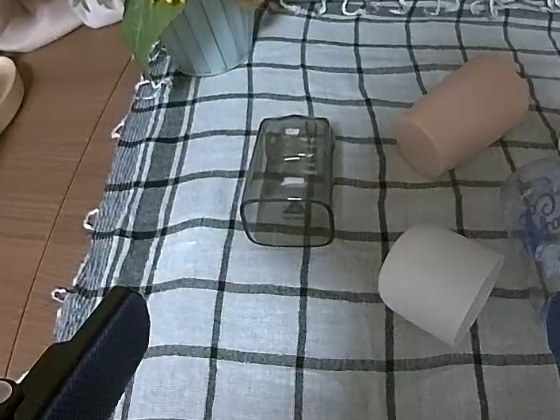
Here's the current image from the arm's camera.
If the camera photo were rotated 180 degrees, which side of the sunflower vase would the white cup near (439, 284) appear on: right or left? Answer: left
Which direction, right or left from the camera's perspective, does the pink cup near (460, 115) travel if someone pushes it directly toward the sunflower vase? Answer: left
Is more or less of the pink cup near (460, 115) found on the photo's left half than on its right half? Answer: less
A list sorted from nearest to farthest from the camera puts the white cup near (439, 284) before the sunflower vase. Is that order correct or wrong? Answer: correct
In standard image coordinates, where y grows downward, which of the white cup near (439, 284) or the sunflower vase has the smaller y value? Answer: the sunflower vase
